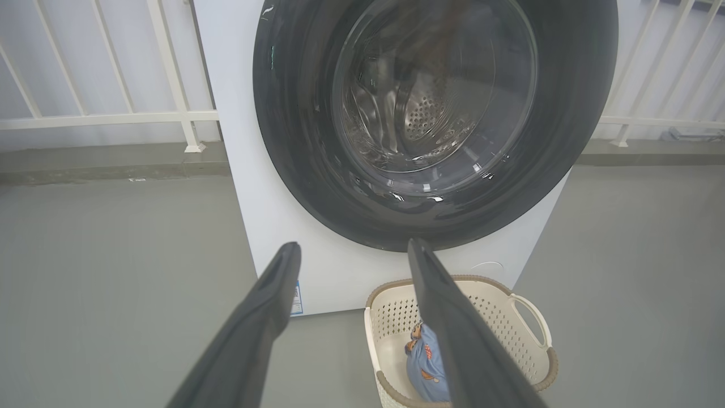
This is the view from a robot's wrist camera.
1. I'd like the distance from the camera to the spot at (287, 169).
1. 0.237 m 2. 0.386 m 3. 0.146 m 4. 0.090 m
2
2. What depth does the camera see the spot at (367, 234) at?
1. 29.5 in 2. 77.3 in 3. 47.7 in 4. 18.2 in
4
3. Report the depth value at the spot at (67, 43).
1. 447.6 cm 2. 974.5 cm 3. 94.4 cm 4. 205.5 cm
3
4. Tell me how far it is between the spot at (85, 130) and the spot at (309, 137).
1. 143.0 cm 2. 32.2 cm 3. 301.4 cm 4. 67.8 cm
1
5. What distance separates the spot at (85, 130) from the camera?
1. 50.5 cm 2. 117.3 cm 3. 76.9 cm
2
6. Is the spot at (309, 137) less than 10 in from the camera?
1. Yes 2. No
2
